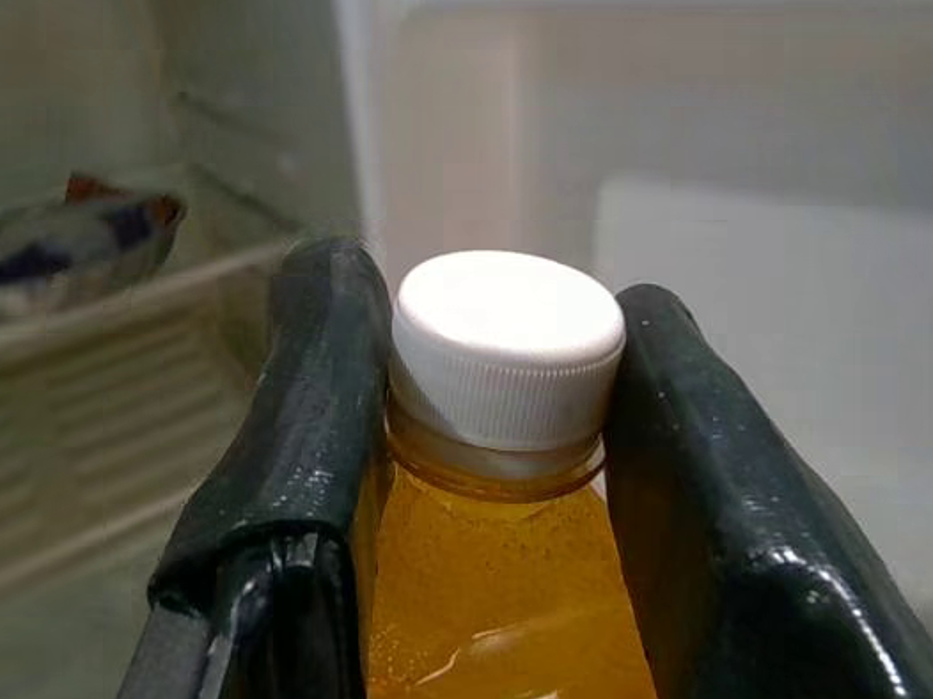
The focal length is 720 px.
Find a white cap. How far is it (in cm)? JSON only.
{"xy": [508, 339], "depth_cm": 7.6}
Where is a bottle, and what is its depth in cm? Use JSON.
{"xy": [504, 628], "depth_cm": 9.4}
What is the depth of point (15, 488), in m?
0.510
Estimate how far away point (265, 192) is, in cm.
50.5
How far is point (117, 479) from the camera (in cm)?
51.2
